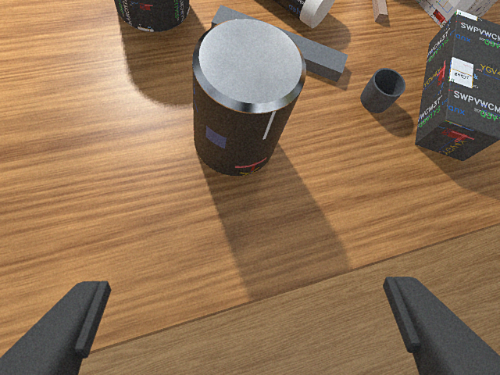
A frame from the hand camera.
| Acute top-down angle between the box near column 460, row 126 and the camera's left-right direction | 73° |
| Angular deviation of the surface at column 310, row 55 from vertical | 90° |
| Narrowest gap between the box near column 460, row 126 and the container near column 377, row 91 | 3 cm |
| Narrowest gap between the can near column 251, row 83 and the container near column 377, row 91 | 10 cm |
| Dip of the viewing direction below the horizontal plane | 68° |
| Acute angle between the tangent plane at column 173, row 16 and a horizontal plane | 90° |
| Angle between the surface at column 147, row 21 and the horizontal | 90° |
